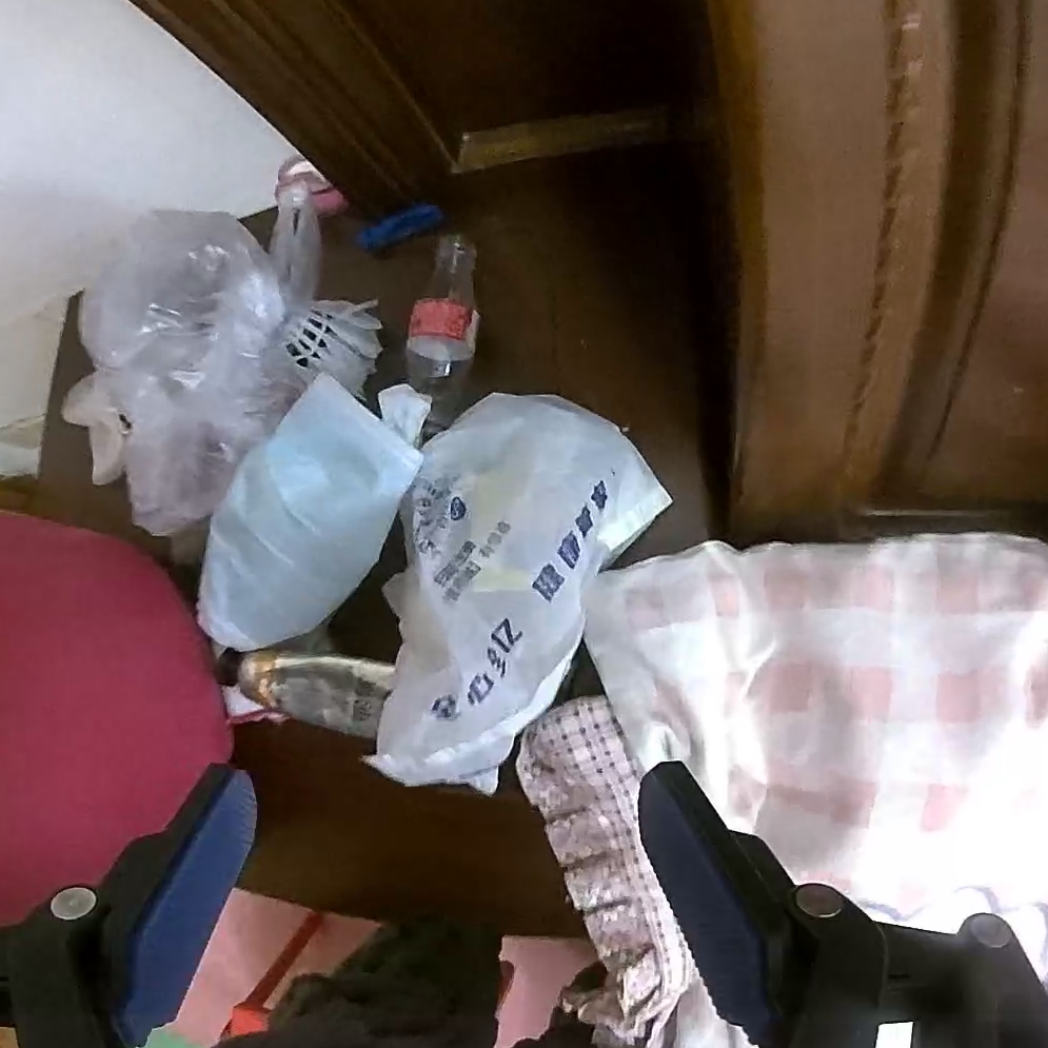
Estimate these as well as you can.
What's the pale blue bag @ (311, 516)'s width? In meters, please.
0.059 m
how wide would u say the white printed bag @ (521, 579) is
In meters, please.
0.067 m
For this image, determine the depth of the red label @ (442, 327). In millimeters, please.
265 mm
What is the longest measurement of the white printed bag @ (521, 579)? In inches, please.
5.8 in
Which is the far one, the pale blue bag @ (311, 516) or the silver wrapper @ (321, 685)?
the silver wrapper
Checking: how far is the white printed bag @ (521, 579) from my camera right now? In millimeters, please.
204 mm
